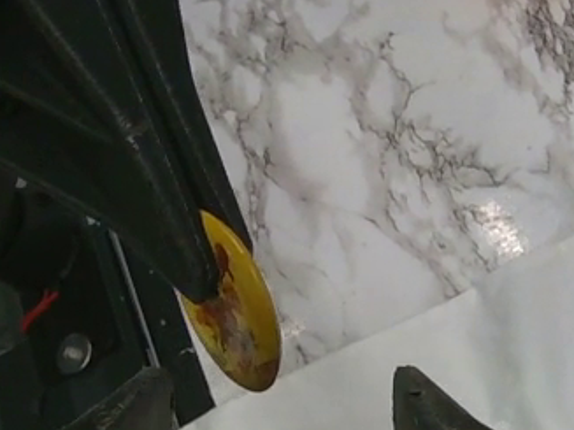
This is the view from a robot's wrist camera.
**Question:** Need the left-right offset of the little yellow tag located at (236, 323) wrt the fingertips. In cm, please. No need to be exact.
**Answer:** left: 1

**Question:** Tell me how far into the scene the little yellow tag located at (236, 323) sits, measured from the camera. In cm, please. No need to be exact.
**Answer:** 15

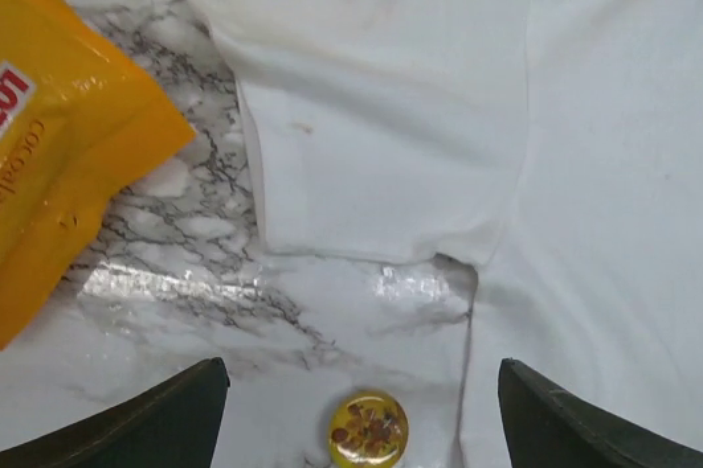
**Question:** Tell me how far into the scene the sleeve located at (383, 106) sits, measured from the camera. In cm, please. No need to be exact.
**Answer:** 27

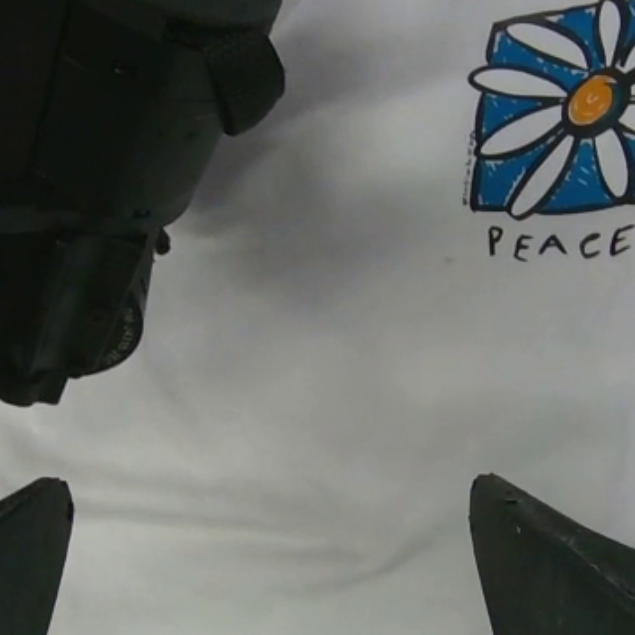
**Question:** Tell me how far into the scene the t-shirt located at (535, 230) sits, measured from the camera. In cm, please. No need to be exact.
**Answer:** 24

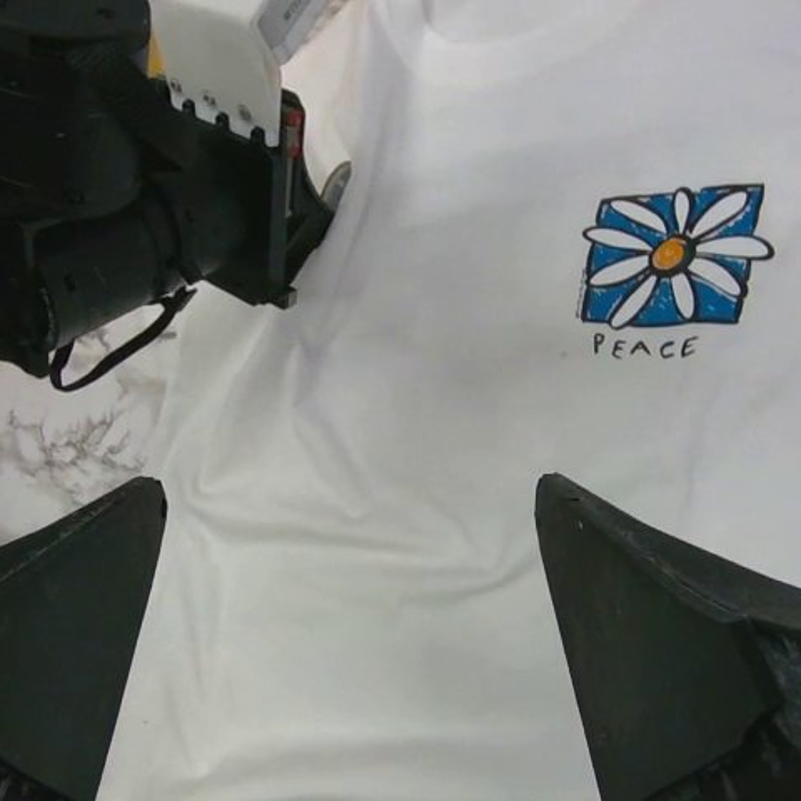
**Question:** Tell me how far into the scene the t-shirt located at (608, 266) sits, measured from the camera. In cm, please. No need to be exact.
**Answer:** 33

